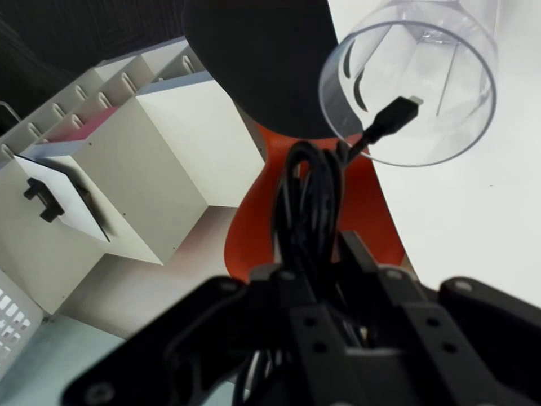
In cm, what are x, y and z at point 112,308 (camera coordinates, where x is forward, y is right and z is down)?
(133.8, -52.1, 34.8)

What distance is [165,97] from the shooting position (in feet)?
3.59

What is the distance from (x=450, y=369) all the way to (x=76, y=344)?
1372 mm

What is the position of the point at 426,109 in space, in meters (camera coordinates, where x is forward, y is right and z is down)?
(0.264, 0.097, -0.058)

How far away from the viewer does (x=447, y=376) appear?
78mm

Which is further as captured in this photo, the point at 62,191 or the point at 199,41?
the point at 62,191

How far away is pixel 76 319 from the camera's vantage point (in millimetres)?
1356

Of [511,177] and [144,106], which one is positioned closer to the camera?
[511,177]

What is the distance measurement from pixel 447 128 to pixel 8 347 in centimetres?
123.0

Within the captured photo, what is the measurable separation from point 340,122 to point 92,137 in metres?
0.94

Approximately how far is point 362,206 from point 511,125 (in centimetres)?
35.7

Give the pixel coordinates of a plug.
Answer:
(393, 118)

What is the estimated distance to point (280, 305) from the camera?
4.42 inches

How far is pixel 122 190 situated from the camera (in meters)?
1.14

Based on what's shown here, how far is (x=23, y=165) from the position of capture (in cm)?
113.5

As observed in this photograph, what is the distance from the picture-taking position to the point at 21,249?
1.17m

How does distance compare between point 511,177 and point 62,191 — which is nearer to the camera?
point 511,177

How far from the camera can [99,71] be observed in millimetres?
1478
